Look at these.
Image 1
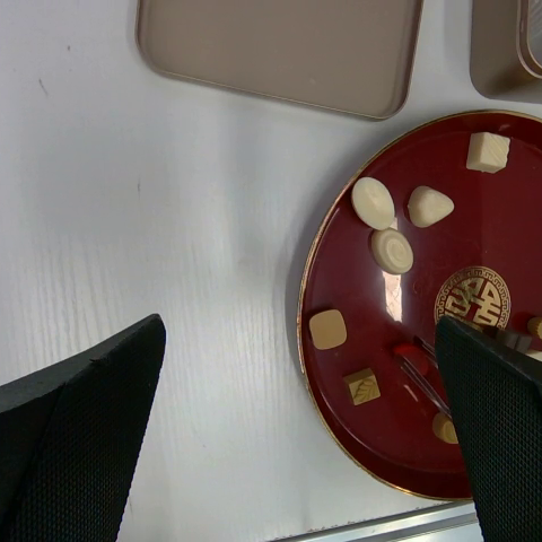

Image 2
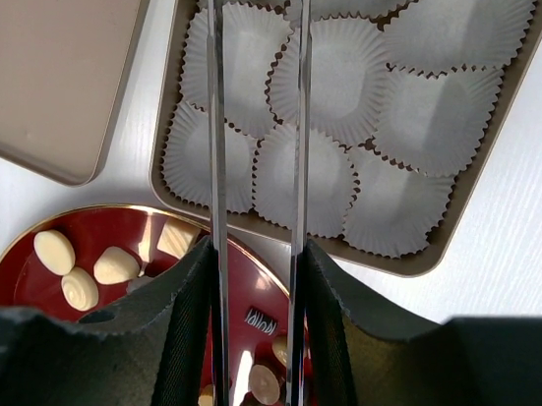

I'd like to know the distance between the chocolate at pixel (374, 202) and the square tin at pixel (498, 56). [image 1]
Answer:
roughly 13.3 cm
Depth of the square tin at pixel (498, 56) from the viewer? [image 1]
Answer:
roughly 30.5 cm
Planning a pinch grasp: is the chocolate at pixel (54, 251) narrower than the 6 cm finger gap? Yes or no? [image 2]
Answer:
yes
